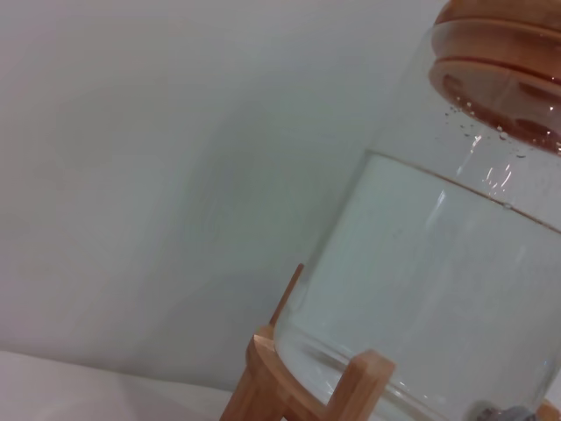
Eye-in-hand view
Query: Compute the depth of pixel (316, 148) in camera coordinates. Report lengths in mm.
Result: Depth: 440 millimetres.
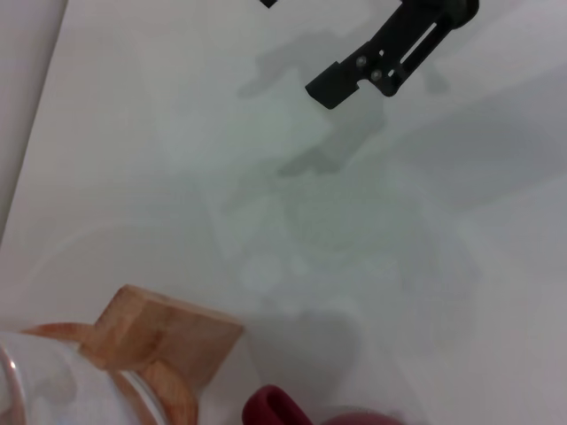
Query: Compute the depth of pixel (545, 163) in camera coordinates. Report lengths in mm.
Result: Depth: 326 millimetres.
